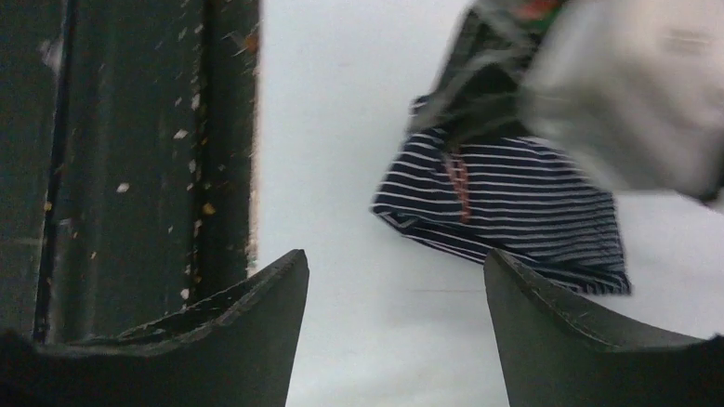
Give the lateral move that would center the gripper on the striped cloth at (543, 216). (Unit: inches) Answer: 4.0 in to the right
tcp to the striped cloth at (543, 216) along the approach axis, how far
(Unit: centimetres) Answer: 9.2 cm
